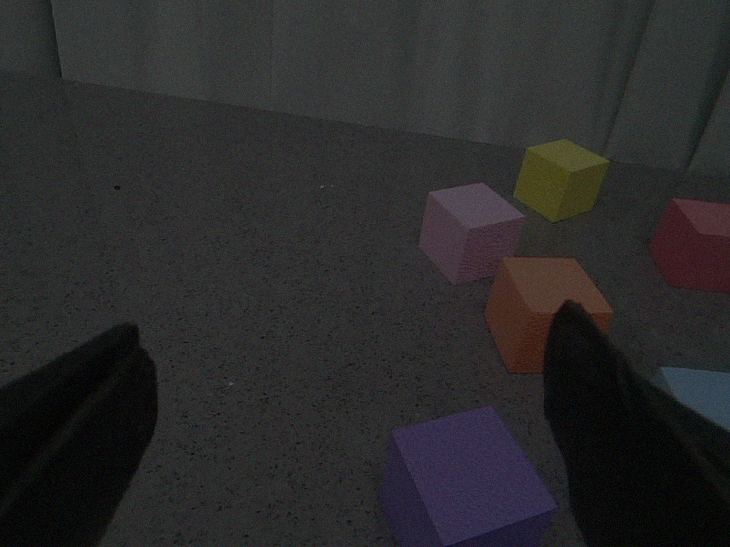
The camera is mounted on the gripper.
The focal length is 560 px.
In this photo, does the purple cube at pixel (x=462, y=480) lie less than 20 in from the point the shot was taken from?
yes
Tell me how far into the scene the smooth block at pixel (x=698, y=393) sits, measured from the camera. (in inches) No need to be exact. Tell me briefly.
That's 13 in.
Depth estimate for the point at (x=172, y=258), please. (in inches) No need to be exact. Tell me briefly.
Approximately 19 in.
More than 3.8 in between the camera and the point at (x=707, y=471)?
no
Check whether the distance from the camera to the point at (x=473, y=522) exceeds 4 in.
yes
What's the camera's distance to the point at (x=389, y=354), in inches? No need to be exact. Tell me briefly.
The point at (x=389, y=354) sits about 16 in away.
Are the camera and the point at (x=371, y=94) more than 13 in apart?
yes
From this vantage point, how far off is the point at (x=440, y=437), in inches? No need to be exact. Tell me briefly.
It's about 11 in away.
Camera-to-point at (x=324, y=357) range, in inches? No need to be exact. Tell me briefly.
Looks like 16 in.
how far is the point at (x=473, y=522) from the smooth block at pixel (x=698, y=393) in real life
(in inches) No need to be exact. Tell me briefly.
roughly 7 in
